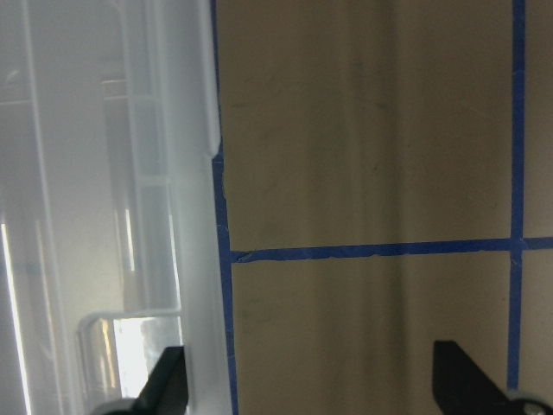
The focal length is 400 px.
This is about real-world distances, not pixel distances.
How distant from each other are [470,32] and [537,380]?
0.965 ft

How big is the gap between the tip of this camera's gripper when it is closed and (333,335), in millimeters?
185

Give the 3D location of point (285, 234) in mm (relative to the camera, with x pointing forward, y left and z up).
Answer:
(325, -6, -22)

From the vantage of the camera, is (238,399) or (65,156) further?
(238,399)

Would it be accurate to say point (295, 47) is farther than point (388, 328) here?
No

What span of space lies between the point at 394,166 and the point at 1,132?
1.020 feet

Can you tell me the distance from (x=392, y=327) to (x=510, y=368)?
108 mm

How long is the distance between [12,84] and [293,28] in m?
0.221

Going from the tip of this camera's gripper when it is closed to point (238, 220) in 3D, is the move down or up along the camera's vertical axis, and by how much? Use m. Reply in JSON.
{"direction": "up", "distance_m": 0.047}

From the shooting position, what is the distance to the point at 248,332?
0.334m

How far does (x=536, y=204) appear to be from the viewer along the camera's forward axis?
32.4 centimetres

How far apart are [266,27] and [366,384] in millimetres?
301

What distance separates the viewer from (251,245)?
0.326m

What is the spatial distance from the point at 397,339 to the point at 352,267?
7.3 cm

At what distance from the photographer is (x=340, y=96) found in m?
0.313

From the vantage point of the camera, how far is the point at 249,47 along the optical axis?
0.309 meters

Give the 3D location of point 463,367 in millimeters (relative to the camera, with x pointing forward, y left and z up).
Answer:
(123, -57, -49)

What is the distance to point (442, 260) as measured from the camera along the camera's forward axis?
1.078 feet

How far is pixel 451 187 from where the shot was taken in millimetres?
322

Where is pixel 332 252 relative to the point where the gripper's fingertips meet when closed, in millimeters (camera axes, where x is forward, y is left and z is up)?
(167, -32, 21)

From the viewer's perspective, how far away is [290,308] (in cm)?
33.2

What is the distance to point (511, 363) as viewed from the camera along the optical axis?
339 millimetres

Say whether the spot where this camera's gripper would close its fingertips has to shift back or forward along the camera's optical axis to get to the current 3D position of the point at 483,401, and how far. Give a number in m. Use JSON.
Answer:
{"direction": "back", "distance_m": 0.050}

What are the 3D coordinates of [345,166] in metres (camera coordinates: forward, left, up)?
(0.319, -0.053, 0.033)

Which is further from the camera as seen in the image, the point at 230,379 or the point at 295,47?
the point at 230,379
